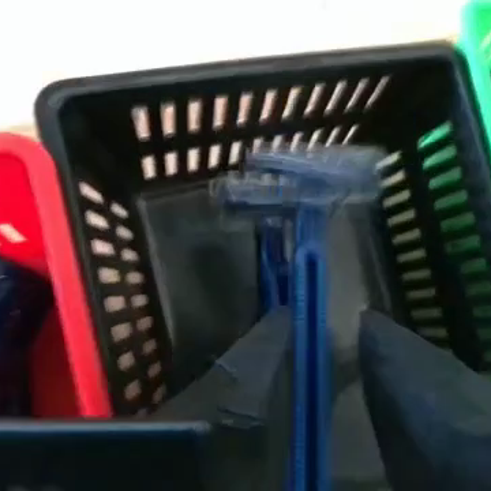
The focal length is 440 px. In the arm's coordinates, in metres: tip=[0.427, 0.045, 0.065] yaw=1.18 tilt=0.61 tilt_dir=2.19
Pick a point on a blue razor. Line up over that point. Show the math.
Blue razor: pixel (299, 285)
Where the gripper would land: (264, 325)
Gap right in the picture ≈ -0.007 m (measured parallel to the ground, though from here the point appears right of the landing spot)
Gap up in the picture ≈ 0.010 m
Picture right, in the arm's axes = (cos(yaw), sin(yaw)) = (cos(1.18), sin(1.18)) = (0.381, 0.925)
Picture up, in the arm's axes = (-sin(yaw), cos(yaw)) = (-0.925, 0.381)
Move = gap right * picture right + gap up * picture up = -0.007 * (0.381, 0.925) + 0.010 * (-0.925, 0.381) = (-0.012, -0.003) m
Goal = tip + move = (0.427, 0.045) + (-0.012, -0.003) = (0.415, 0.042) m
Distance to move = sqrt((-0.012)^2 + (-0.003)^2) = 0.012 m
Lined up before the move (within 0.02 m)? 0.012 < 0.02, so yes
